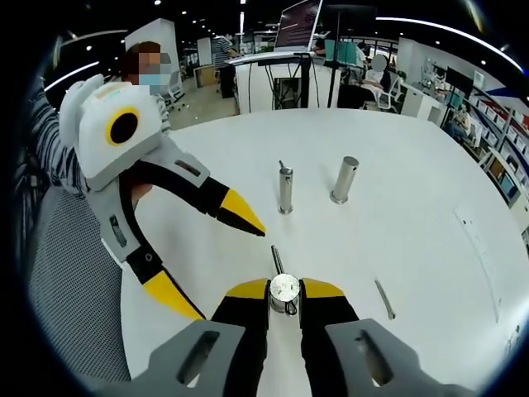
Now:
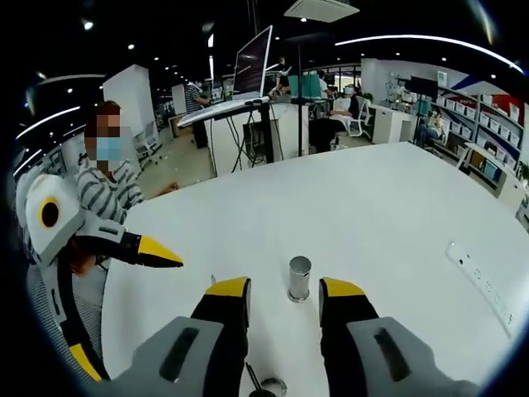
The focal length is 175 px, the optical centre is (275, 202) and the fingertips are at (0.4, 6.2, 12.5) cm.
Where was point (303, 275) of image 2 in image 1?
[353, 169]
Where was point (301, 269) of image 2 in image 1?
[352, 162]
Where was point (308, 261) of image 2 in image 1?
[356, 160]
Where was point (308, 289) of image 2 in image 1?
[347, 194]
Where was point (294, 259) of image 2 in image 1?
[346, 157]
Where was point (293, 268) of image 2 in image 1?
[345, 161]
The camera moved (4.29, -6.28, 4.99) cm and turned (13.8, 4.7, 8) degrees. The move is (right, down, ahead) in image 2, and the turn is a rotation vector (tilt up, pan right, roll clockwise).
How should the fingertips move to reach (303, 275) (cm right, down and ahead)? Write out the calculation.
Same point in image 1: (353, 169)
Lens distortion: too large to triangulate
Estimated depth ≈ 14.1 cm
Right of the camera ≈ 2.5 cm
Down from the camera ≈ 6.4 cm
From the fingertips = (right, down, depth) − fingertips = (2.5, 6.4, 14.1) − (0.4, 6.2, 12.5) = (2.1, 0.2, 1.6) cm
Between the fingers? no
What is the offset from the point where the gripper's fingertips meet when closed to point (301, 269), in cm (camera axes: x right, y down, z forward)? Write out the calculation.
Same point in image 1: (352, 162)
Lens distortion: too large to triangulate
Estimated depth ≈ 14.2 cm
Right of the camera ≈ 2.3 cm
Down from the camera ≈ 5.8 cm
From the fingertips = (right, down, depth) − fingertips = (2.3, 5.8, 14.2) − (0.4, 6.2, 12.5) = (1.9, -0.4, 1.7) cm
Between the fingers? no
